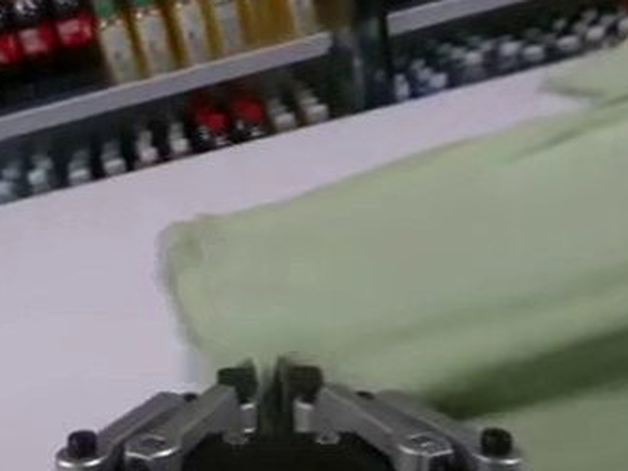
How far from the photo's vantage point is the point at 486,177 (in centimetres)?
42.0

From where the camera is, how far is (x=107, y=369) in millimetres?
306

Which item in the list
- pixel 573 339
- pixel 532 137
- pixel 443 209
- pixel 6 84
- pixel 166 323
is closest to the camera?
pixel 573 339

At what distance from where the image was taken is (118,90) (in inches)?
45.08

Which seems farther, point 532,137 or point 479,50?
point 479,50

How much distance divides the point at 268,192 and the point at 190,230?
8.0cm

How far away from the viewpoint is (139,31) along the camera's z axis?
3.748ft

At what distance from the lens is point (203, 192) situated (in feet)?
1.57

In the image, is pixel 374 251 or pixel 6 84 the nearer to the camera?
pixel 374 251

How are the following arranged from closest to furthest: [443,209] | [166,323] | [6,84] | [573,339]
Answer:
1. [573,339]
2. [166,323]
3. [443,209]
4. [6,84]

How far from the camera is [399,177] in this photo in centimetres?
43.2

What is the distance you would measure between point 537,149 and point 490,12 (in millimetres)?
1243

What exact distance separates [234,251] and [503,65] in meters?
1.15

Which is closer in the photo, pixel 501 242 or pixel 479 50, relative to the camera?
pixel 501 242

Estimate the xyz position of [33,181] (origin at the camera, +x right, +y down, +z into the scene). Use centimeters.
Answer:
(-56.5, -10.9, 119.4)

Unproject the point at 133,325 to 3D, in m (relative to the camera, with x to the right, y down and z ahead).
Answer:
(-0.100, 0.050, 0.336)

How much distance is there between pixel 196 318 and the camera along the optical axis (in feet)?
1.07

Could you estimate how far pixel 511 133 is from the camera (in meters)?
0.47

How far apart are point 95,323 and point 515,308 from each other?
0.22 metres

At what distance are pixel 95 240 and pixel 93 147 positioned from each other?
1013mm

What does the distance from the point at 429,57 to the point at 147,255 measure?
121.5cm

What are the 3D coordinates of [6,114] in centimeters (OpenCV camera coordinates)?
(-58.2, -22.8, 111.5)

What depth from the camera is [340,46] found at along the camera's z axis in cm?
120.4
